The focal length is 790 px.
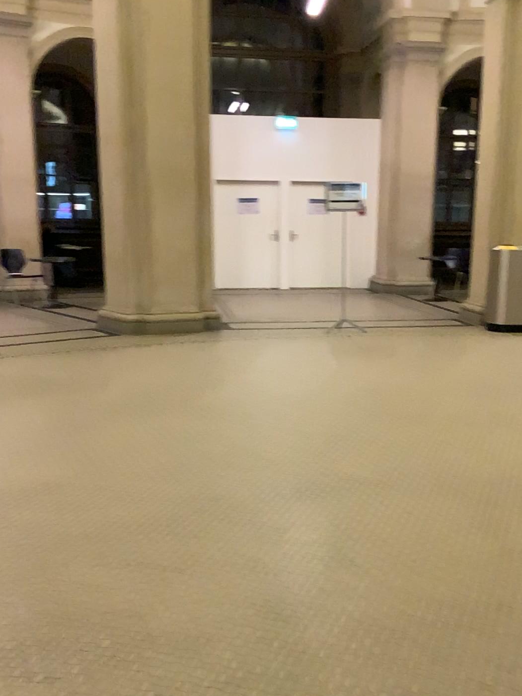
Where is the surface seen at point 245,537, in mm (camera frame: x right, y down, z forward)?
(-65, 814, 3367)

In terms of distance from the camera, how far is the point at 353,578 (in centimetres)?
298

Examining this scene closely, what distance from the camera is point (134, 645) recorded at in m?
2.50

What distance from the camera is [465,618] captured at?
8.73 ft

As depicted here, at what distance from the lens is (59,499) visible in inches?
149

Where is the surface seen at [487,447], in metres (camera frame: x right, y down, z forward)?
(1.35, 0.60, 4.64)

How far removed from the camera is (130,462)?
4.35m

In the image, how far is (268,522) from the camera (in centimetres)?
354

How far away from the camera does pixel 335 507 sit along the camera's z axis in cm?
371

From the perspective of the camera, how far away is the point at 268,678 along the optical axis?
2.32m

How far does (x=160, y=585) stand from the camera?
2913mm

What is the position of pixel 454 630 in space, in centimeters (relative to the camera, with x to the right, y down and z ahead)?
(65, 95, 259)
